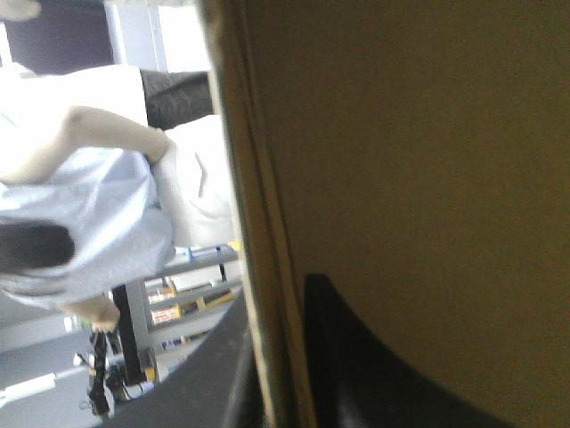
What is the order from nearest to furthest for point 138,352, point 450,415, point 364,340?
point 450,415 → point 364,340 → point 138,352

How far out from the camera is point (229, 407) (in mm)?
63

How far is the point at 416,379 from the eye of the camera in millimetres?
70

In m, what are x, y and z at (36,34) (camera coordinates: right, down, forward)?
(-2.213, -1.425, 4.016)

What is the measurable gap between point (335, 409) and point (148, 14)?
15.361 ft

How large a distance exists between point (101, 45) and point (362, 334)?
4736 millimetres

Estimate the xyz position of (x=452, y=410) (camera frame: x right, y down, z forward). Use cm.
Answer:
(2.3, 3.0, 6.0)

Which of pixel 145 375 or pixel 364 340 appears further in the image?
pixel 145 375

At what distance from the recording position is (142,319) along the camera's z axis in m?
1.75

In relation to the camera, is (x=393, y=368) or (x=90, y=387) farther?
(x=90, y=387)

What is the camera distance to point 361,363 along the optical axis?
0.07 meters

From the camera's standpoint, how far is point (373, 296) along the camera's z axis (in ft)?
0.51

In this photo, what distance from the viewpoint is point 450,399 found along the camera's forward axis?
6.4 cm

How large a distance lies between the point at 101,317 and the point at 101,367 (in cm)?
60.8

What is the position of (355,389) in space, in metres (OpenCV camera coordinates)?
(0.011, 0.030, 0.067)

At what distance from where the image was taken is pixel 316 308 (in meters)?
0.10

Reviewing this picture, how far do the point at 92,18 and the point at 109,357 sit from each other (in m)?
3.41

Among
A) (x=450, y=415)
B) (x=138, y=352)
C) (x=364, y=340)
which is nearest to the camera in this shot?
(x=450, y=415)

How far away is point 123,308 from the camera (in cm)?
170.1

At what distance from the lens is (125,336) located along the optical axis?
5.600 ft

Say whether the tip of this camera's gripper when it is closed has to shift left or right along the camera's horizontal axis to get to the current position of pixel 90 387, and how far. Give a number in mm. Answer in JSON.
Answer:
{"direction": "left", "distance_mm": 805}

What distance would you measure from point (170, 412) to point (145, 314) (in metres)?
1.84

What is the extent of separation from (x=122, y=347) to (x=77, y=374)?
0.60 metres

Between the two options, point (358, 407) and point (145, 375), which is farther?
point (145, 375)

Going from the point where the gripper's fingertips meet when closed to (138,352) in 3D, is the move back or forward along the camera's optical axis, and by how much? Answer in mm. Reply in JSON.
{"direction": "forward", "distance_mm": 1625}

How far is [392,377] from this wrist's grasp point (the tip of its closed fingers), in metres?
0.05

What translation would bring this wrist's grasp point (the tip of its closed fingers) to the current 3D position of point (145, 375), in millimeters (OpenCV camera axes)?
(-545, 704, 1658)
